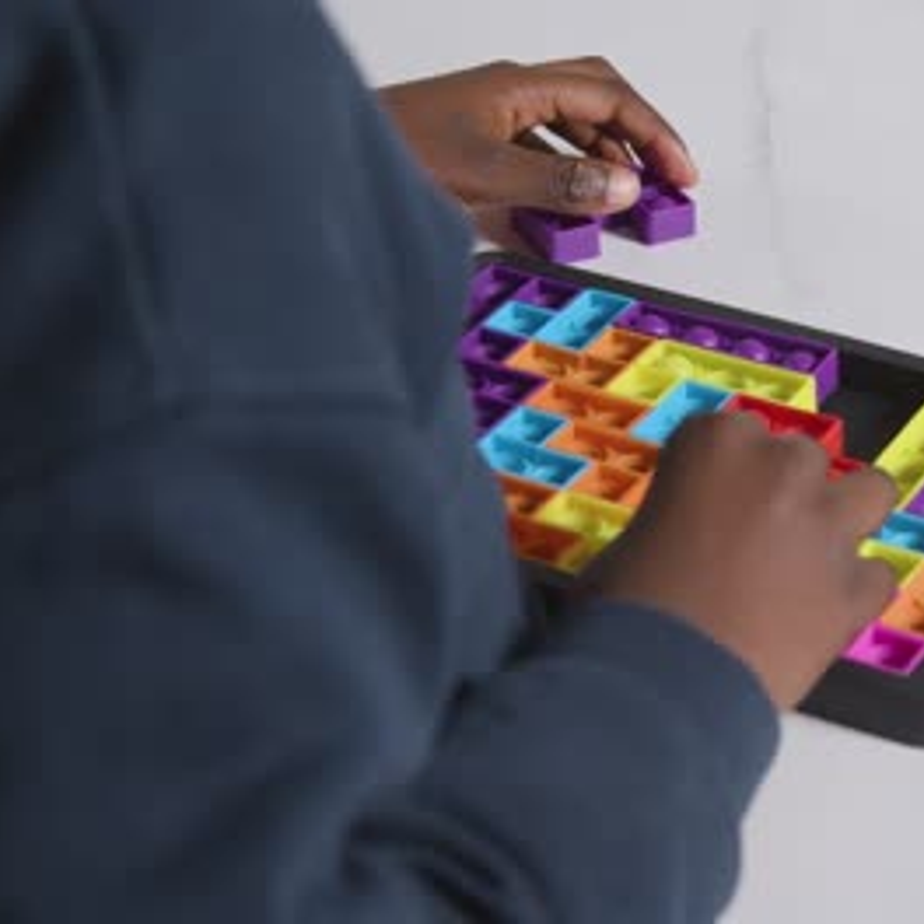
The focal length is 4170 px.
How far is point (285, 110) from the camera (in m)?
0.96
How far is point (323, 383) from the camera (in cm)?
95.7
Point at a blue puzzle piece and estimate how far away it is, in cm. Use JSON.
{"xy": [530, 460], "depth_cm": 125.9}
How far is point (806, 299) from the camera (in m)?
1.38
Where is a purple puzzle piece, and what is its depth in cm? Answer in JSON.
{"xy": [631, 222], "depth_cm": 142.5}
